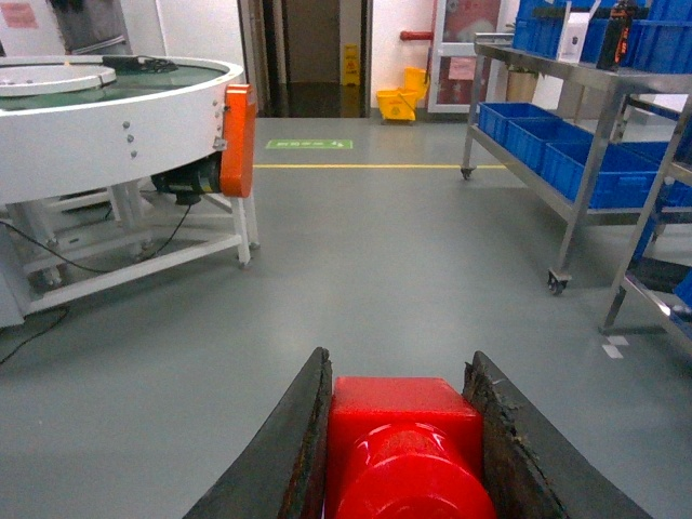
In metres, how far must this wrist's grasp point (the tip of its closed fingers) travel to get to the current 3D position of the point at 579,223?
1.91

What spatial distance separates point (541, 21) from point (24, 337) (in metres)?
2.83

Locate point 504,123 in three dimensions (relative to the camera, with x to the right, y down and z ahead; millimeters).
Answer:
(886, -853, 2516)

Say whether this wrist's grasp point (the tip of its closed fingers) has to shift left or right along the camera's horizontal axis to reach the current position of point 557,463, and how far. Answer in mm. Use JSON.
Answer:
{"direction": "right", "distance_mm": 23}

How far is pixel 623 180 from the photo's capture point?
5.634 ft

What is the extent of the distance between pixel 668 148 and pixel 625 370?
769 mm

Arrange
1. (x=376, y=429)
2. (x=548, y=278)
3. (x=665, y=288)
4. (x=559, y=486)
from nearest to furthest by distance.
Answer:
1. (x=559, y=486)
2. (x=376, y=429)
3. (x=665, y=288)
4. (x=548, y=278)

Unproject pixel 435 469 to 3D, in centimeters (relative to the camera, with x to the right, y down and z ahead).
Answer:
(1.4, 3.3, 7.2)

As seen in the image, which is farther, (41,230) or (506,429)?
(41,230)

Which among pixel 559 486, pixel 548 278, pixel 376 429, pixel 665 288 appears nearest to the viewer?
pixel 559 486

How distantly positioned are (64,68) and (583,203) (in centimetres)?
244.5

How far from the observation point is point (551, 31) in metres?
2.15

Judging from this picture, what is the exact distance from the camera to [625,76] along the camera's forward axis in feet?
4.88

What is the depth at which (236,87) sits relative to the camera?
1.73 metres

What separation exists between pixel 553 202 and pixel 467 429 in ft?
6.81

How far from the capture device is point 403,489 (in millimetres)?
69

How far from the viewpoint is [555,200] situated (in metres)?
1.91

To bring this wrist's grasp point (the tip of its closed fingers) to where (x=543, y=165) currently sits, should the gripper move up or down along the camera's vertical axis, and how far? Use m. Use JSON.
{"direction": "up", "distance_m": 0.530}

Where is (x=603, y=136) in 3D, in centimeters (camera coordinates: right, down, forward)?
(91.9, -48.8, 157.4)

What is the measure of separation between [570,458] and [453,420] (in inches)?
0.83

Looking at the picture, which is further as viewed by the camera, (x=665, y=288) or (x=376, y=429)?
(x=665, y=288)

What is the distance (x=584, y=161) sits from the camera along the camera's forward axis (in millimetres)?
2123

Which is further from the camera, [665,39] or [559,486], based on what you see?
[665,39]

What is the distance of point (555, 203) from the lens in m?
1.91

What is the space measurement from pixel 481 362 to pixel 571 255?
198.8cm

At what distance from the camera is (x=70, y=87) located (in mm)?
1683

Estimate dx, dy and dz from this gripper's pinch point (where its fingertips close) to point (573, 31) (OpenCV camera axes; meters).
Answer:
(0.988, -1.097, 1.838)
